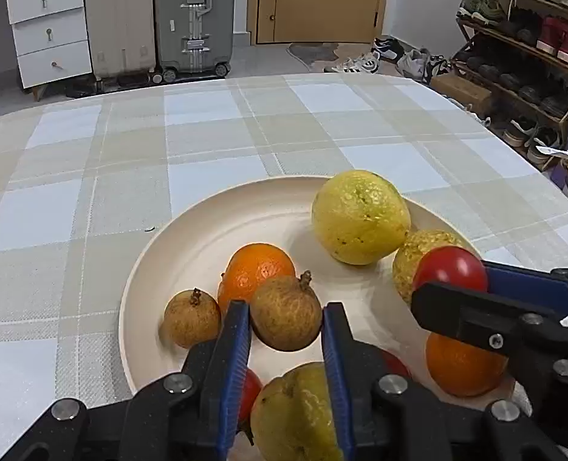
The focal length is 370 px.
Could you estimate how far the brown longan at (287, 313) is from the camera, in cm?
Its depth is about 12.3 cm.

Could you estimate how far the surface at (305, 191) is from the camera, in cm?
Its depth is about 28.2 cm.

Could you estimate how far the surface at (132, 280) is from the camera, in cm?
Its depth is about 19.6 cm.

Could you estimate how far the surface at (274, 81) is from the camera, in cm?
Its depth is about 50.5 cm.

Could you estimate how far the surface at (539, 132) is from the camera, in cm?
Its depth is about 143.1 cm.

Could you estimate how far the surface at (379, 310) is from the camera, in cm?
Its depth is about 22.8 cm.

